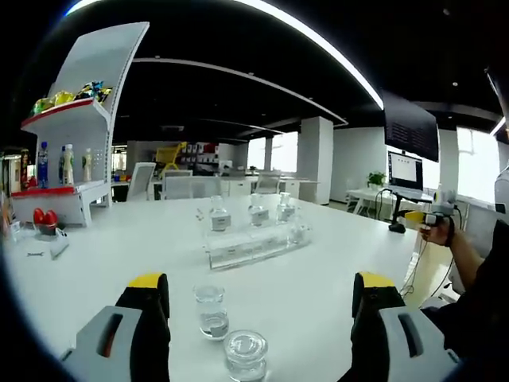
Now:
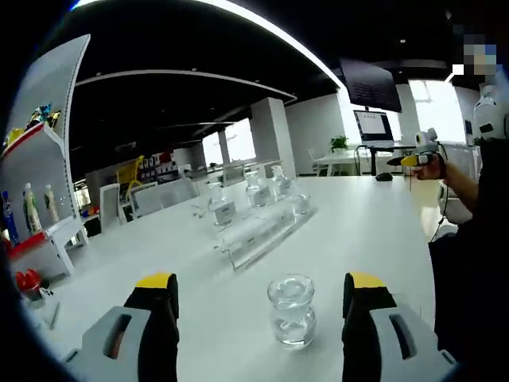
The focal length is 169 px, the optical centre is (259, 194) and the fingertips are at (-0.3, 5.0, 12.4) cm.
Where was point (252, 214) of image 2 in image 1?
[246, 230]
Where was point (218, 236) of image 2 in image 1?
[206, 239]
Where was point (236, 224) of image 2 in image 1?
[227, 235]
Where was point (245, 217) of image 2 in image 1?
[238, 231]
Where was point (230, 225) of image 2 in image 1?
[222, 233]
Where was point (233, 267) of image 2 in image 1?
[210, 267]
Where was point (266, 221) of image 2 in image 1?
[253, 241]
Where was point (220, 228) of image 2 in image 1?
[211, 234]
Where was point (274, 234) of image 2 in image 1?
[258, 253]
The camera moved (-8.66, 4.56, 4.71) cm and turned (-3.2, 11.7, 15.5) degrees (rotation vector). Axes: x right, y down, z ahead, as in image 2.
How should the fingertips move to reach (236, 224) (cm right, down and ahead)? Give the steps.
Match in image 1: (227, 235)
Lens distortion: small
With the camera's turn undone = (227, 235) rotated by (3.2, -11.7, -15.5) degrees = (202, 239)
Disparity in x = 202 − 236 = -34 px
Pixels from centre = 202 − 259 = -57 px
Depth = (focal length × move right − pixels from centre × move ahead) / disparity = (169 × (-8.66) − (-57) × 4.71) / (-34) = (-1463.54 − (-268.47)) / (-34) = -1195.07 / (-34) = 35.1 cm
Right of the camera ≈ -4.9 cm
Down from the camera ≈ 6.5 cm
From the fingertips = (right, down, depth) − fingertips = (-4.9, 6.5, 35.1) − (-0.3, 5.0, 12.4) = (-4.6, 1.5, 22.7) cm
Between the fingers? no
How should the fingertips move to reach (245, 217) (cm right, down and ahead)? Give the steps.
Match in image 1: (238, 231)
Lens distortion: small
With the camera's turn undone = (238, 231) rotated by (3.2, -11.7, -15.5) degrees = (212, 232)
Disparity in x = 212 − 245 = -33 px
Pixels from centre = 212 − 259 = -47 px
Depth = (focal length × move right − pixels from centre × move ahead) / disparity = (169 × (-8.66) − (-47) × 4.71) / (-33) = (-1463.54 − (-221.37)) / (-33) = -1242.17 / (-33) = 37.6 cm
Right of the camera ≈ -3.3 cm
Down from the camera ≈ 5.3 cm
From the fingertips = (right, down, depth) − fingertips = (-3.3, 5.3, 37.6) − (-0.3, 5.0, 12.4) = (-3.0, 0.3, 25.2) cm
Between the fingers? no
